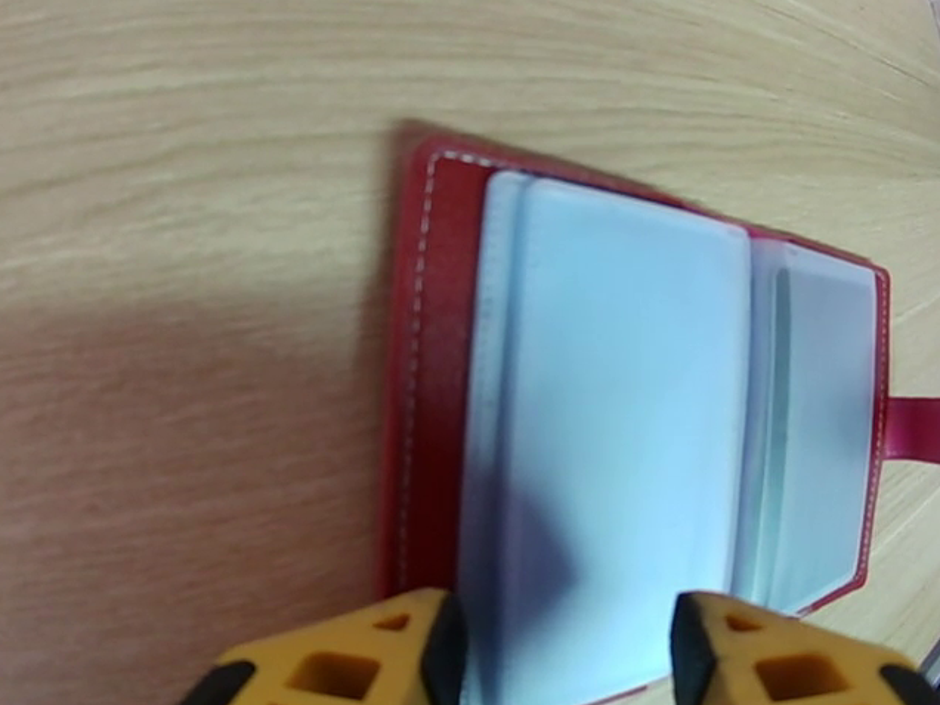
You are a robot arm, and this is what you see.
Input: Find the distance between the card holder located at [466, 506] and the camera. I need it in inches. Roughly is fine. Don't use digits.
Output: Four inches
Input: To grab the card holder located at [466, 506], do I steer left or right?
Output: Left
